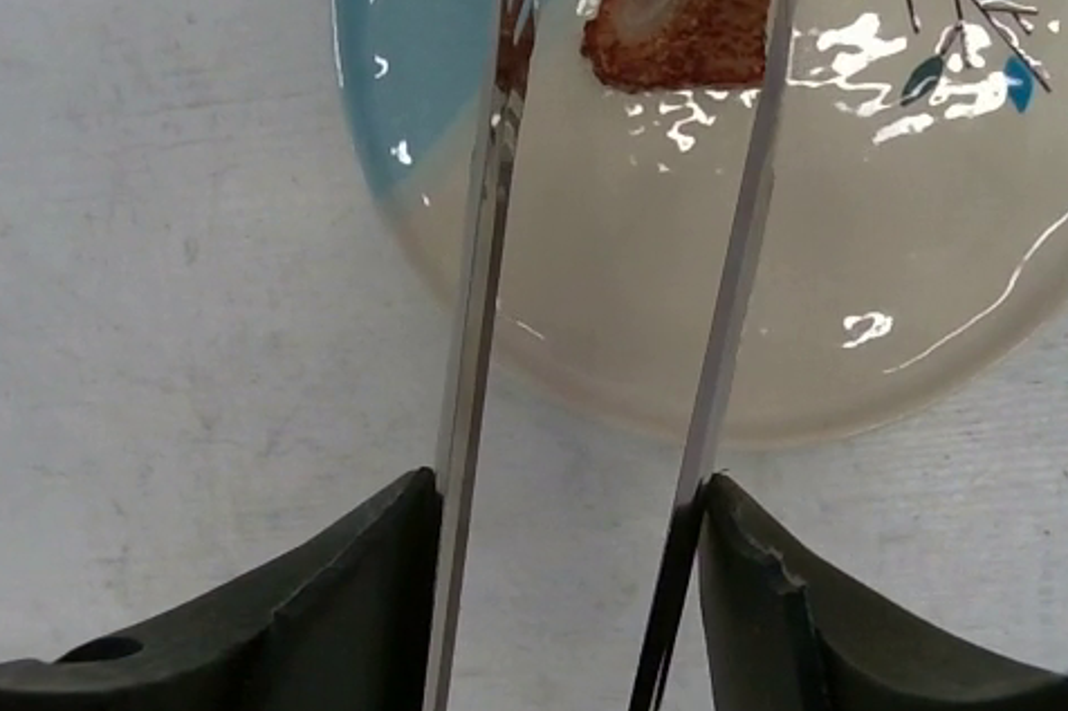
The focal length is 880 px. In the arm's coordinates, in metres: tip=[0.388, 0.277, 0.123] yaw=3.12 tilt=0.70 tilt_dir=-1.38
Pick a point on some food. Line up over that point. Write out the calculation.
Food: at (680, 21)
Where the gripper would land: (641, 390)
Offset right in the image ≈ 0.009 m
Offset up in the image ≈ 0.093 m
Image right, in the arm's axes = (cos(yaw), sin(yaw)) = (cos(3.12), sin(3.12)) = (-1.000, 0.022)
Image up, in the arm's axes = (-sin(yaw), cos(yaw)) = (-0.022, -1.000)
Move = offset right × image right + offset up × image up = 0.009 × (-1.000, 0.022) + 0.093 × (-0.022, -1.000) = (-0.011, -0.093) m
New position = tip + move = (0.388, 0.277) + (-0.011, -0.093) = (0.377, 0.184) m
Length of the move = √((-0.011)² + (-0.093)²) = 0.094 m
Already lined up (within 0.02 m)? 0.094 ≥ 0.02, so no
